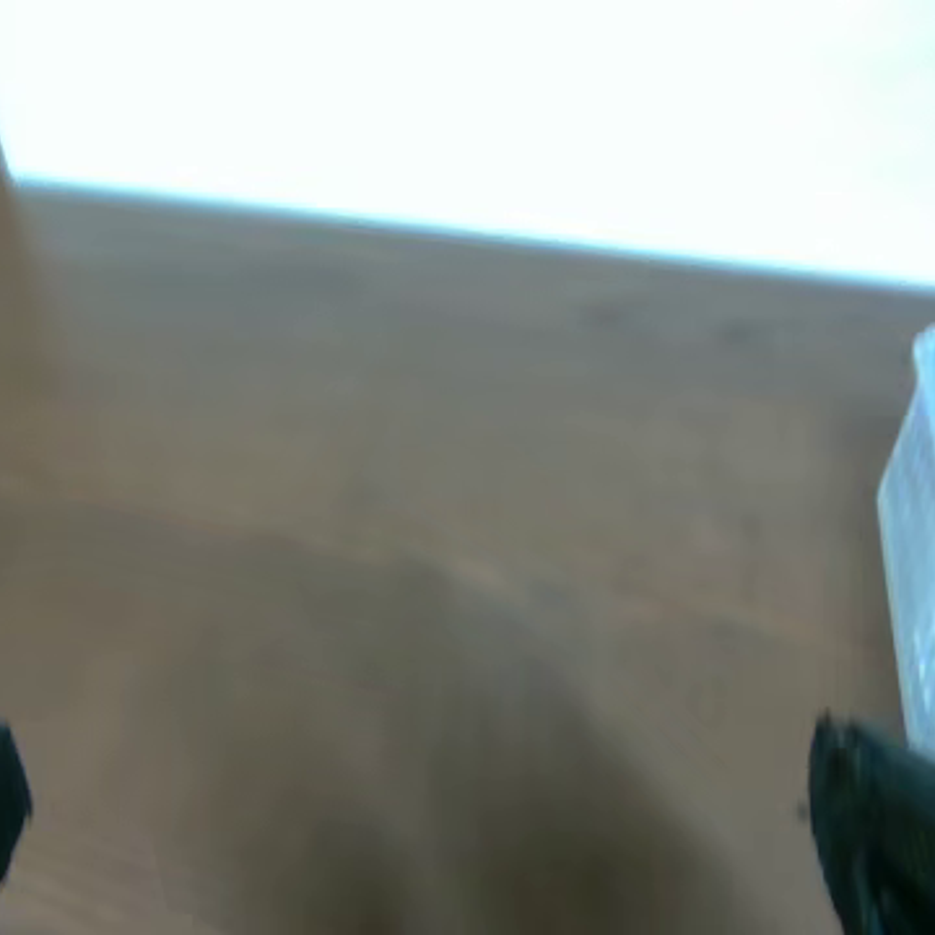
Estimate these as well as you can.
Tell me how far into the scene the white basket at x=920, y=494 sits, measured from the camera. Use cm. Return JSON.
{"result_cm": 34.7}
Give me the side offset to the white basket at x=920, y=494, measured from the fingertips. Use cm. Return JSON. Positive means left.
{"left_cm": -21.3}
